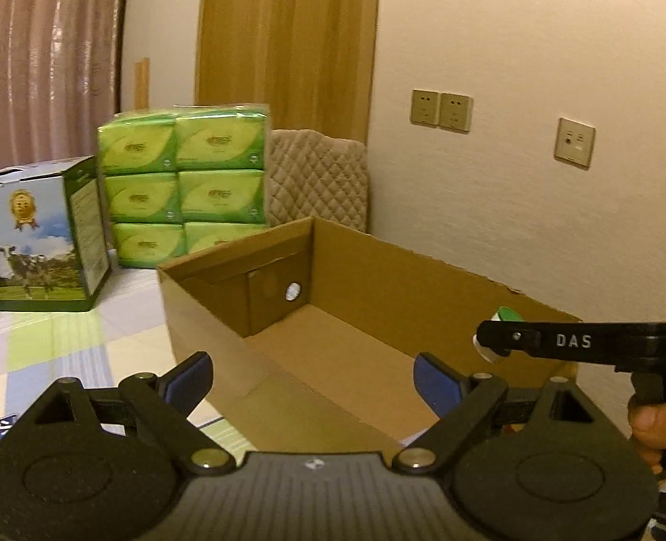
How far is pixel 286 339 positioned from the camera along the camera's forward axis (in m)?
0.421

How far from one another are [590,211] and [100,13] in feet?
5.560

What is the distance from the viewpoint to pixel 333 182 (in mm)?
830

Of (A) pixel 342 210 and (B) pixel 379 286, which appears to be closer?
(B) pixel 379 286

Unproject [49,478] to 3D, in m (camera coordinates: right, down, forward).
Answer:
(-0.051, 0.038, 0.040)

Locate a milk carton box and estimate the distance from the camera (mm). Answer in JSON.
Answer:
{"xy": [25, 241], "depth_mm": 336}

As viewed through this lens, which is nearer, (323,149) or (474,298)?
(474,298)

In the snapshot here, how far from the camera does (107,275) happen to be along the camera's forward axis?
1.605 ft

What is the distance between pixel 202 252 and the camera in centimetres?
32.5

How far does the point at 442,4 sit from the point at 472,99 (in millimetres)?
267

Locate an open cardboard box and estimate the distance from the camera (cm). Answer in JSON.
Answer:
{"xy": [370, 274], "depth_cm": 40.8}

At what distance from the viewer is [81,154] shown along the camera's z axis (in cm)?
107.5

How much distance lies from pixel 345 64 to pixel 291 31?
0.624 feet

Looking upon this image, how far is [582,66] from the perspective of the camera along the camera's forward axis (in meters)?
0.490

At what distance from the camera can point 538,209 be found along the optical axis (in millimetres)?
667

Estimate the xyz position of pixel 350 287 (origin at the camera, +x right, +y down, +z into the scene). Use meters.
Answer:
(0.021, 0.020, 0.436)

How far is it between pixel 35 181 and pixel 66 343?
21.0 cm

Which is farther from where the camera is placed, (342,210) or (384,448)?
(342,210)

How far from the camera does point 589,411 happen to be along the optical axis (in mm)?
67
